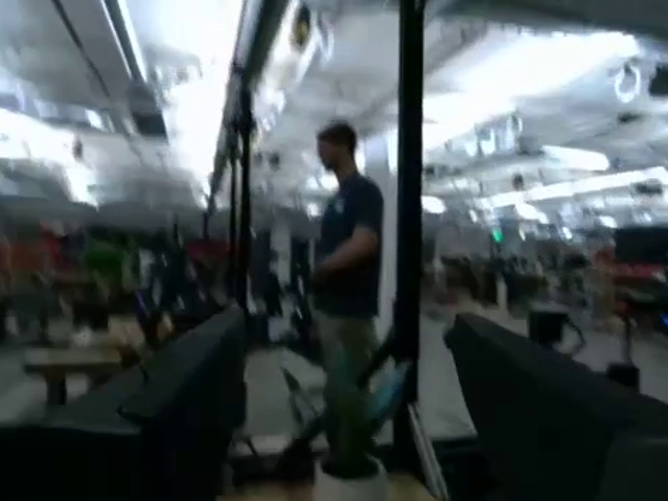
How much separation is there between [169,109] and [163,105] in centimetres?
5.8

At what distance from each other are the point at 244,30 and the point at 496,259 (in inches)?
120.76

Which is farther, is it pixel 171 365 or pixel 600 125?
pixel 600 125

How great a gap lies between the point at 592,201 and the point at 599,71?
1438mm

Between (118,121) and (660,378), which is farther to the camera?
(118,121)

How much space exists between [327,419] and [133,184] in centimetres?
440.2

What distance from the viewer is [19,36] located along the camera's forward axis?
129.16 inches

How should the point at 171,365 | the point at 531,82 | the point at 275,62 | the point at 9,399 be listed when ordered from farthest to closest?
the point at 531,82, the point at 275,62, the point at 9,399, the point at 171,365

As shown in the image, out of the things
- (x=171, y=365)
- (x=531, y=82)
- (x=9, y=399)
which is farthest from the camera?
(x=531, y=82)

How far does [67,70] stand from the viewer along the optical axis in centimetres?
360.4

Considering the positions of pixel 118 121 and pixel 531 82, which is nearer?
pixel 531 82

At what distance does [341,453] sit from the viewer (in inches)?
24.76

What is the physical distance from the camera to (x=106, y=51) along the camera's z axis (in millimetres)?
3438

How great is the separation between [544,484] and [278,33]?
3.472 meters

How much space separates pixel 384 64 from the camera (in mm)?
3556

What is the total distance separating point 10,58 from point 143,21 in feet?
4.087

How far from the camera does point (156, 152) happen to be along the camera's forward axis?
4518mm

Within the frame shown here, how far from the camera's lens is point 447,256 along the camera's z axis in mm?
4545

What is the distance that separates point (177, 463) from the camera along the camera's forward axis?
70 mm

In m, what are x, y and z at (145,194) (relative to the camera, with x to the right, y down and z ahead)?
(-1.884, -0.556, 4.484)

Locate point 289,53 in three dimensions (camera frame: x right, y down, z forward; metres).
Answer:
(-0.330, -1.445, 3.351)

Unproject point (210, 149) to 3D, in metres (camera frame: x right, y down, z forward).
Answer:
(-1.244, -1.012, 4.550)

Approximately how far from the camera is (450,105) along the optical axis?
412.6 centimetres
